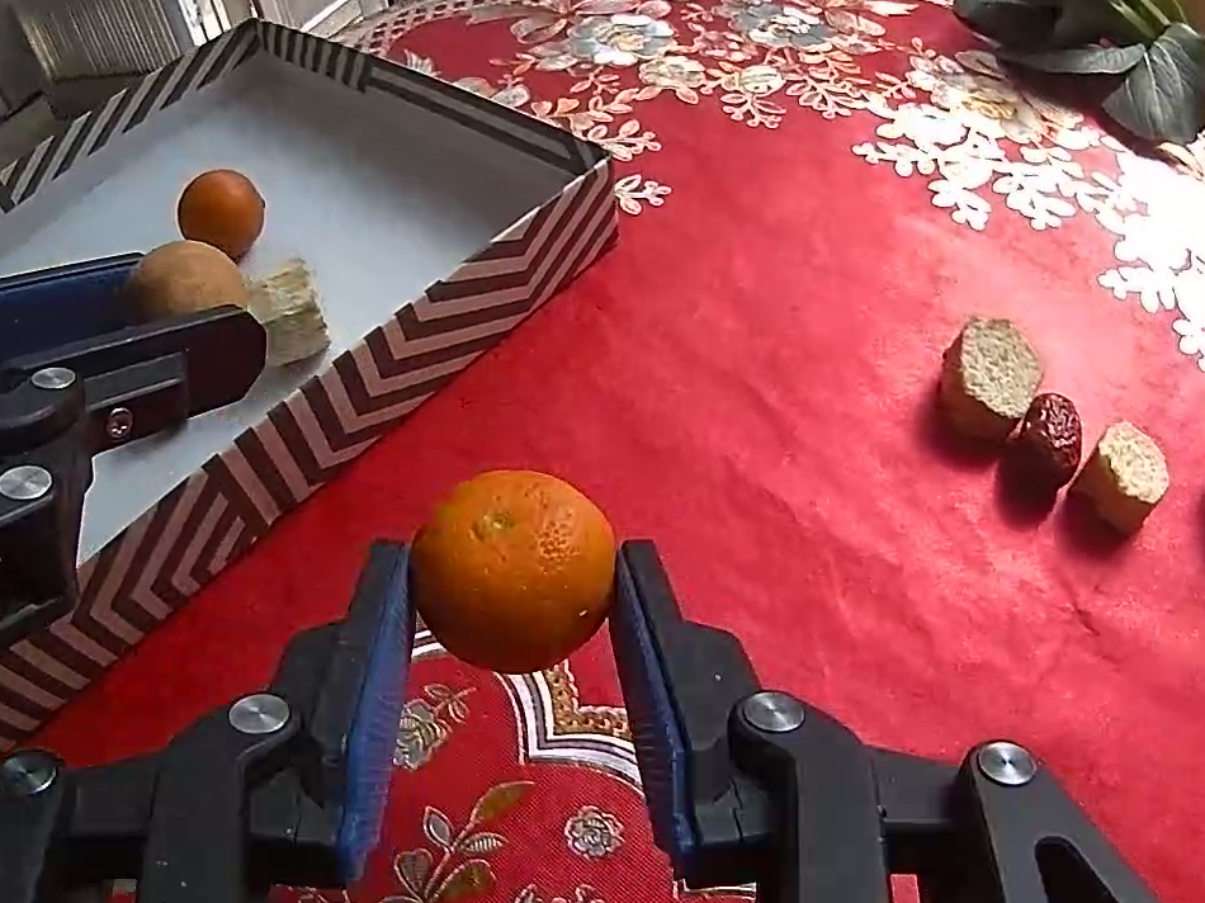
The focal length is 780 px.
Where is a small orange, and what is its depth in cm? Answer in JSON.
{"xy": [515, 556], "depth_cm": 11.0}
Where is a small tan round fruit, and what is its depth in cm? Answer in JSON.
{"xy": [184, 275], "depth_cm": 14.2}
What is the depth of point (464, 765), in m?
0.158
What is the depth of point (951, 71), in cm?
29.9
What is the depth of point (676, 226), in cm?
25.8
